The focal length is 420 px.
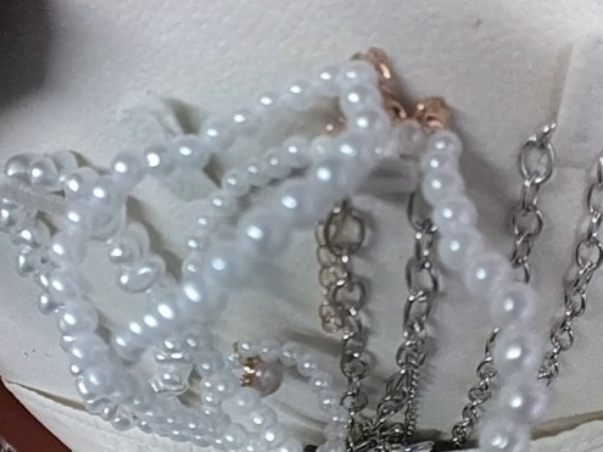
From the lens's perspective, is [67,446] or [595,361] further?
[67,446]

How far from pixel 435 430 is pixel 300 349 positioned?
0.137 feet

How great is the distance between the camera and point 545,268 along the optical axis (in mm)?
56

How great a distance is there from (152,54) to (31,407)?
15.9 centimetres

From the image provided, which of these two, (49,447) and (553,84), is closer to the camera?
(553,84)

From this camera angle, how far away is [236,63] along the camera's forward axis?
0.150 ft

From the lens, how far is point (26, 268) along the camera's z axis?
0.226ft

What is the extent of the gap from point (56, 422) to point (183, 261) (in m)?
0.127

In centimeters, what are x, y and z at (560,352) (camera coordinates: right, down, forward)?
(4.9, 2.3, 6.5)

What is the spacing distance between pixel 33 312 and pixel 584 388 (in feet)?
0.436

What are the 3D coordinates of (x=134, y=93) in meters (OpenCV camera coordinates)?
(-0.021, -0.017, 0.049)

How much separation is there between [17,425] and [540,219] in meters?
0.192

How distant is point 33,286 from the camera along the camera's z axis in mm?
84

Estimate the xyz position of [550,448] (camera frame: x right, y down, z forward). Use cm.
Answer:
(6.2, 5.3, 8.0)

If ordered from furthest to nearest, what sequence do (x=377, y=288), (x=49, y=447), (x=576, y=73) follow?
(x=49, y=447) > (x=377, y=288) > (x=576, y=73)

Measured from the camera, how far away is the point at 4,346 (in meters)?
0.110

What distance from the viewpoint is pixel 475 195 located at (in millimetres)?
51

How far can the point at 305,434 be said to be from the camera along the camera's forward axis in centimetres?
9.3

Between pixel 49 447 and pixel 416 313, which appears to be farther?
pixel 49 447

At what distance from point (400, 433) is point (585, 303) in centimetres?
5.1

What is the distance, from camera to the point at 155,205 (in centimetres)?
6.0

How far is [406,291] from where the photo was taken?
0.064 metres

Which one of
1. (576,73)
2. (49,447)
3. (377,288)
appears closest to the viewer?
(576,73)
